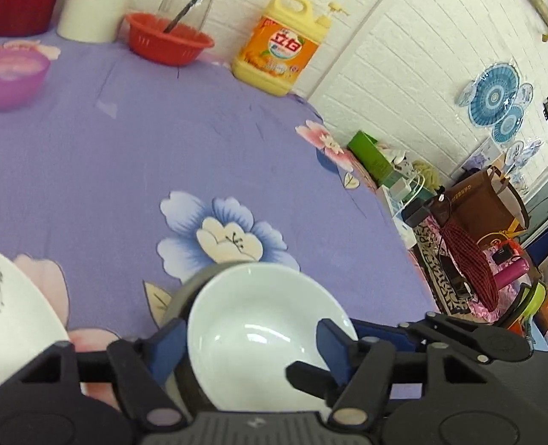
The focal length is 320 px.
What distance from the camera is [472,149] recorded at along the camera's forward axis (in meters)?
1.190

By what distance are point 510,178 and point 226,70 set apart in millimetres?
1625

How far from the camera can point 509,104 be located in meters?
1.020

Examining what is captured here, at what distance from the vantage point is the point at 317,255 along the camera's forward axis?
0.346 metres

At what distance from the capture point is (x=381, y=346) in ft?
0.315

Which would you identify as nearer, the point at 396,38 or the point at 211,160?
the point at 211,160

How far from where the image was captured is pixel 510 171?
4.465ft

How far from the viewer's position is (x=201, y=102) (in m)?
0.466

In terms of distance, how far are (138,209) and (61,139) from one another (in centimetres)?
11.8

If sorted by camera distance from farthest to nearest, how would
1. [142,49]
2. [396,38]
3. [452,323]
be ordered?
1. [396,38]
2. [142,49]
3. [452,323]

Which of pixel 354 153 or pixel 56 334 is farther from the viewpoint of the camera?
pixel 354 153

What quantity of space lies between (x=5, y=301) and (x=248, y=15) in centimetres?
73.7

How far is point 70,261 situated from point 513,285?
1.449 m

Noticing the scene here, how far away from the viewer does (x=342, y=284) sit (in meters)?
0.335

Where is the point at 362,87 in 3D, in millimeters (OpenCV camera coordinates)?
(264, -404, 857)

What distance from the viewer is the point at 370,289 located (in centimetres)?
35.7

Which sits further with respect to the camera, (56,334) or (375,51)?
(375,51)

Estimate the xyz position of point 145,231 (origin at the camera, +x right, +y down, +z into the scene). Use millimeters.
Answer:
(-104, 6, 243)

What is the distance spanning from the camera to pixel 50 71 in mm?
319

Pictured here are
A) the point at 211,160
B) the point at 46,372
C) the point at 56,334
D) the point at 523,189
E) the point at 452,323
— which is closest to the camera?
the point at 46,372

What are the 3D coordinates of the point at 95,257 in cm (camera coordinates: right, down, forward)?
(-12.7, 2.3, 20.1)

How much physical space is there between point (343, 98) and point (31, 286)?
911 millimetres

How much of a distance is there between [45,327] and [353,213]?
41.7 centimetres
